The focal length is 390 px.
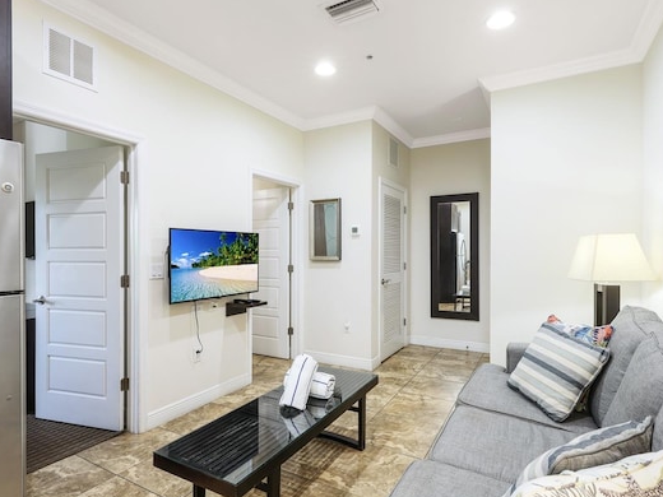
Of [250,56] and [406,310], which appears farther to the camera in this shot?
[406,310]

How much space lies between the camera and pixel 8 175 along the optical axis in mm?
1665

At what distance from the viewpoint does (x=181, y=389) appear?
122 inches

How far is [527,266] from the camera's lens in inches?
133

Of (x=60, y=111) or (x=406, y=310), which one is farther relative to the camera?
(x=406, y=310)

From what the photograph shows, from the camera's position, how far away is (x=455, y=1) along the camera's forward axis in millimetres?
2443

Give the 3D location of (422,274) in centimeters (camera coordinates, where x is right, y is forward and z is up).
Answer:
(125, 534, -36)

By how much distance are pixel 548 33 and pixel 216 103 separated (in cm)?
264

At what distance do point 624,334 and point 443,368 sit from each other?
8.18 ft

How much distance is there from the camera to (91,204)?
9.47 feet

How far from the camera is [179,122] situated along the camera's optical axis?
3116 millimetres

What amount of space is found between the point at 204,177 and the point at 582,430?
10.1ft

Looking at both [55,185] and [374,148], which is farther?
[374,148]

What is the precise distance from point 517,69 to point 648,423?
9.87 feet

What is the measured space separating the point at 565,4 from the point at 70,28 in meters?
3.06

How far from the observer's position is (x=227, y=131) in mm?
3560

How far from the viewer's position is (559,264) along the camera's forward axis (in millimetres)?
3261

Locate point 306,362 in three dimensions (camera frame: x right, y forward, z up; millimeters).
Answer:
(-143, 2243, -659)

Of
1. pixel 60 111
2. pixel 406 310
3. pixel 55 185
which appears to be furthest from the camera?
pixel 406 310

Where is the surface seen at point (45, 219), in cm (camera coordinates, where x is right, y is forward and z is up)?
(-219, 301, 22)

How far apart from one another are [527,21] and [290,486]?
10.7ft

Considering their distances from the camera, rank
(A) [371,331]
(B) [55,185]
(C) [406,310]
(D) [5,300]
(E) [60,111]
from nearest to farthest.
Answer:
1. (D) [5,300]
2. (E) [60,111]
3. (B) [55,185]
4. (A) [371,331]
5. (C) [406,310]

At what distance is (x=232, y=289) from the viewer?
11.3 feet
